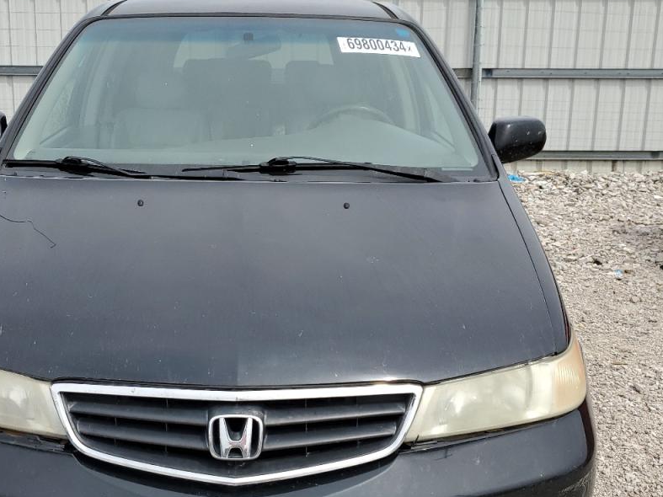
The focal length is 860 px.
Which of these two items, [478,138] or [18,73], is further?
[18,73]

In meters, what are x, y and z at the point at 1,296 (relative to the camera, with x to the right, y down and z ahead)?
(-0.83, 0.12, 2.09)

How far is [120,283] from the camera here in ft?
6.92

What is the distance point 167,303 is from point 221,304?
0.44 feet

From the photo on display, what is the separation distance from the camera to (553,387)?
6.83ft

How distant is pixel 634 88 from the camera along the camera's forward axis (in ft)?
36.7

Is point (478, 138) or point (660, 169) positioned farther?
point (660, 169)

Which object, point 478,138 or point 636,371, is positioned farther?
point 636,371

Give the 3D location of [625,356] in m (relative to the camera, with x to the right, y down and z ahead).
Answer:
(1.53, 0.57, 4.64)

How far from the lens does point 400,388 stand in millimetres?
1917

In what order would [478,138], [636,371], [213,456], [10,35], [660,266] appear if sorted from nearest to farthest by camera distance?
[213,456]
[478,138]
[636,371]
[660,266]
[10,35]

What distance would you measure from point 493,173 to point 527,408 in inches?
40.8

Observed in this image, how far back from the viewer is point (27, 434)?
73.8 inches

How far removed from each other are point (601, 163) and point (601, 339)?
22.7ft

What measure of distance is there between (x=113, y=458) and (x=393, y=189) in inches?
49.0

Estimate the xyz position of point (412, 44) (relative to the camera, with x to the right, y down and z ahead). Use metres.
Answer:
(0.31, -0.79, 3.38)

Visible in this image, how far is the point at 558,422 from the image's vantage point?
2.07m

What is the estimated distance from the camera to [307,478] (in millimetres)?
1857

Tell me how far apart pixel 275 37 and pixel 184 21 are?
1.20 ft

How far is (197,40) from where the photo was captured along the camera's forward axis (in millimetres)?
3244

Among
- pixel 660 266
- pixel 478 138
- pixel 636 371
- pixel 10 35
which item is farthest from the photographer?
pixel 10 35

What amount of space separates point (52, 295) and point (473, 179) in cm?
139

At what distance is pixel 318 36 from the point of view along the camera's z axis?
10.8 feet
